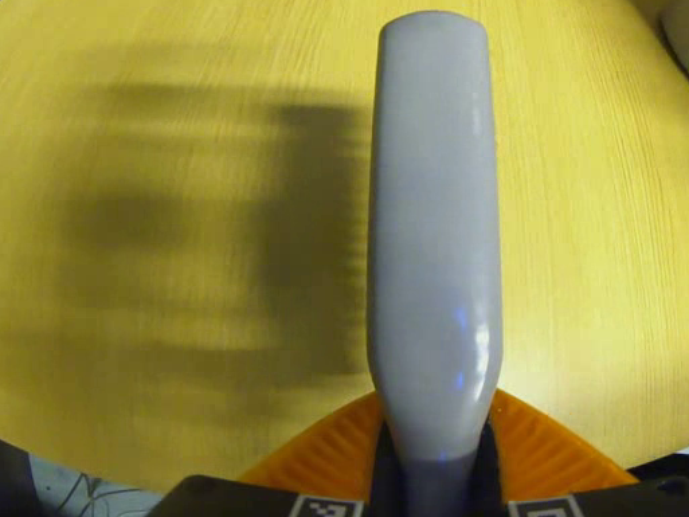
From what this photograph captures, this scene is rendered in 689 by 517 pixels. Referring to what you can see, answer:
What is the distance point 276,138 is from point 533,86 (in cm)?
17.6

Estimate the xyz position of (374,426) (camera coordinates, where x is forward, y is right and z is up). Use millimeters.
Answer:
(126, 7, -60)

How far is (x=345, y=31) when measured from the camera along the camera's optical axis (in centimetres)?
24.2

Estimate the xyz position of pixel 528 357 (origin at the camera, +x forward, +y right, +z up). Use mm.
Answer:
(207, 93, -63)

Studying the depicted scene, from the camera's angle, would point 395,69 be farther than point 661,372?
No

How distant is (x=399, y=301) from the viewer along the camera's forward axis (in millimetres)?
112

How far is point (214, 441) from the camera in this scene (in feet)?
0.61

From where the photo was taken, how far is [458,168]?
0.11 m

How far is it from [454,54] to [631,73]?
0.861 ft

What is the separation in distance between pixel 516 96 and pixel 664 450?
0.29 m

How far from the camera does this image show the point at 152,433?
0.18 meters

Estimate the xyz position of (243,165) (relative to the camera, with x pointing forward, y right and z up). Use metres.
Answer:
(0.217, -0.054, 0.053)

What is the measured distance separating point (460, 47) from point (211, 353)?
0.18 metres

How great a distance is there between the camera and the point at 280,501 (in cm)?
8.1

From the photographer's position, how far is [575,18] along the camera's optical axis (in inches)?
10.57

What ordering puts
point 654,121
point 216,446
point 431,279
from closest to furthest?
point 431,279, point 216,446, point 654,121

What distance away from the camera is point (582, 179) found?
0.23 m

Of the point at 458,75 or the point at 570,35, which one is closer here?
the point at 458,75

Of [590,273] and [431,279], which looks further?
[590,273]

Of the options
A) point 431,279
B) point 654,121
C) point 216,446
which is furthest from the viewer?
point 654,121

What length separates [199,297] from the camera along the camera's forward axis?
0.20m

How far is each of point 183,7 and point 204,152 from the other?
0.14 metres

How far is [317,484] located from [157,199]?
0.17m
